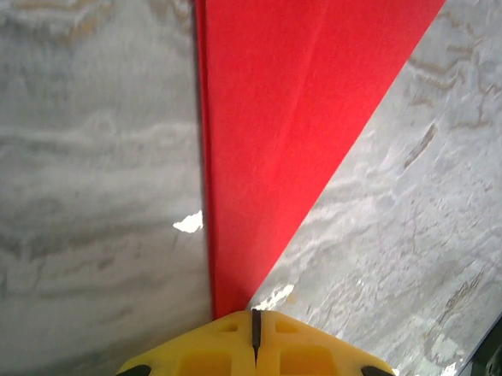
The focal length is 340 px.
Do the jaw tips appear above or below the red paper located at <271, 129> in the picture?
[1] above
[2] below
2
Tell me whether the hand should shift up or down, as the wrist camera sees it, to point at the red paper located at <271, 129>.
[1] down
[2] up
2
